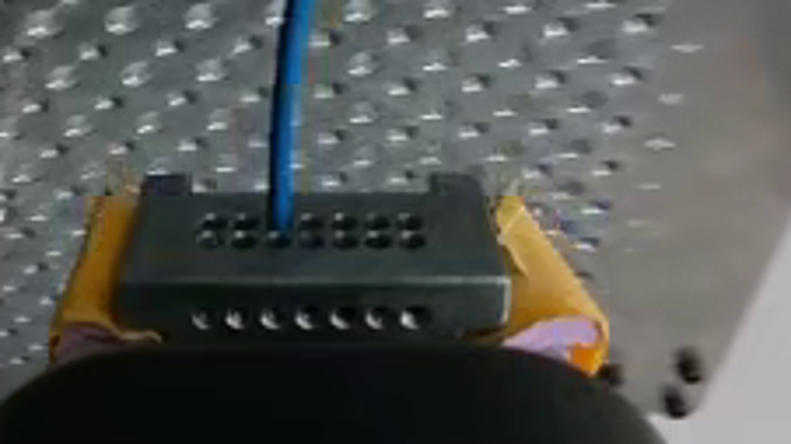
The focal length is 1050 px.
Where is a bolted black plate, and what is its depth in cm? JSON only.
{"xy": [383, 270], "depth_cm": 11.0}
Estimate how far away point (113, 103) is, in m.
0.286
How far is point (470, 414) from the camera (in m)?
0.076
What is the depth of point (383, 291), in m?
0.108
